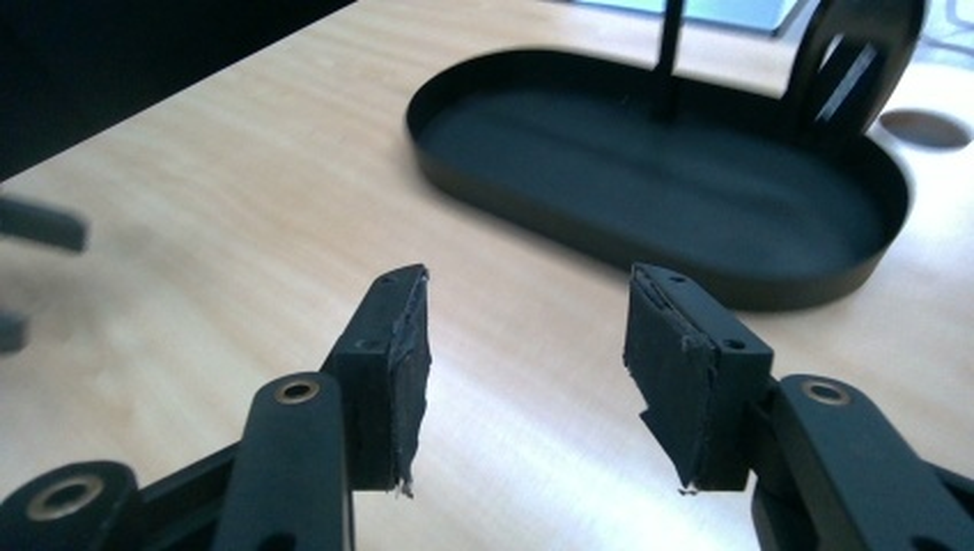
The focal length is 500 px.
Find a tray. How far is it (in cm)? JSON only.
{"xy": [644, 244], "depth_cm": 23.9}
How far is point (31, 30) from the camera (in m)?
0.90
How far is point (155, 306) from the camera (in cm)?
28.5
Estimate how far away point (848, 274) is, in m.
0.22
